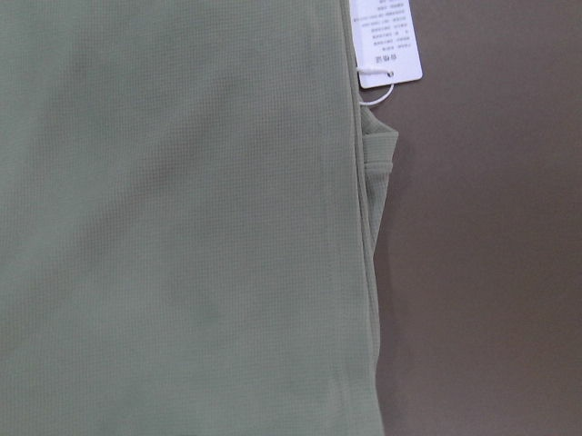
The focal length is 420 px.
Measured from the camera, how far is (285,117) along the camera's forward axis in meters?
0.271

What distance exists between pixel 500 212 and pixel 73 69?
0.297 m

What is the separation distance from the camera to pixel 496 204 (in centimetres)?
26.7

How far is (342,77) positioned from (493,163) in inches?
4.36

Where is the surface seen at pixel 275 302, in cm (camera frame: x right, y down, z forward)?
(-1.1, 5.5, 26.9)

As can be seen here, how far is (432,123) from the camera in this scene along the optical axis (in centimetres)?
27.2

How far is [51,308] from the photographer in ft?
0.916

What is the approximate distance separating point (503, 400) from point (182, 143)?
262mm

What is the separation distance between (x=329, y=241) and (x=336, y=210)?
2.0cm

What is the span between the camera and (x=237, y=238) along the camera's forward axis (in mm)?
274

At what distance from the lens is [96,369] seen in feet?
0.905

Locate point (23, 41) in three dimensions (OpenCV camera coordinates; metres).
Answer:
(-0.184, -0.120, 0.286)

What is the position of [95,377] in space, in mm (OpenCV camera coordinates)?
(-129, 106, 276)

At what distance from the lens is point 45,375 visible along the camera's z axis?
0.276 meters

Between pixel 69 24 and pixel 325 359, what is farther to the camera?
pixel 69 24

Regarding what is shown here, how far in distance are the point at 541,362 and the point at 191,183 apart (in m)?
0.250

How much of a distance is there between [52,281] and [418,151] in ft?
0.842

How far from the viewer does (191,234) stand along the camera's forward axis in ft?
0.907

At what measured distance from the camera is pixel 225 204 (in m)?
0.276
